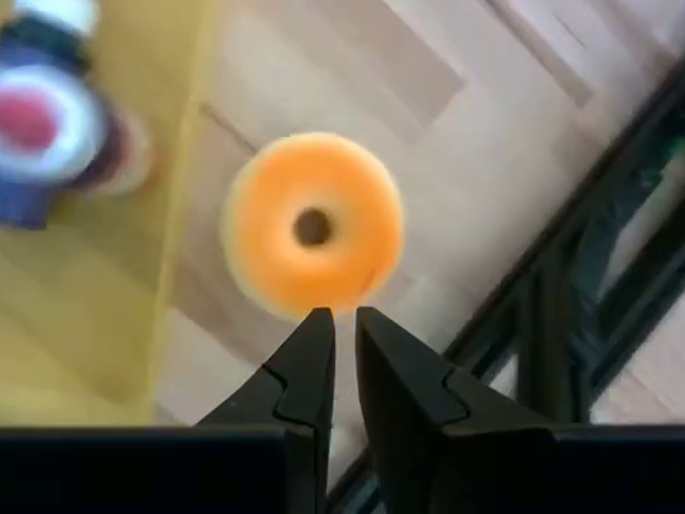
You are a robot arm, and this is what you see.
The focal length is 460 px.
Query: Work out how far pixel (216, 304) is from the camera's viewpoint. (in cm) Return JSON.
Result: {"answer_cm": 22.3}
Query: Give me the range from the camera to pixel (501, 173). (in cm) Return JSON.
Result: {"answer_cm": 24.6}
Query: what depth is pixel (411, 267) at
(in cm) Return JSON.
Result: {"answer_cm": 24.1}
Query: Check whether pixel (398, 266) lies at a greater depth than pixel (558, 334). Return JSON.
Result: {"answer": true}
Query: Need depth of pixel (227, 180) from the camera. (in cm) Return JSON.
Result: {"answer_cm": 21.7}
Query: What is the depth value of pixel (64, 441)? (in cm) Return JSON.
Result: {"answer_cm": 3.3}
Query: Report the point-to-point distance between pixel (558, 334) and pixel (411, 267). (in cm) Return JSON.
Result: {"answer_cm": 7.5}
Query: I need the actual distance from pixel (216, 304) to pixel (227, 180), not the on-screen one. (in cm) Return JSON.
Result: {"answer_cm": 6.0}
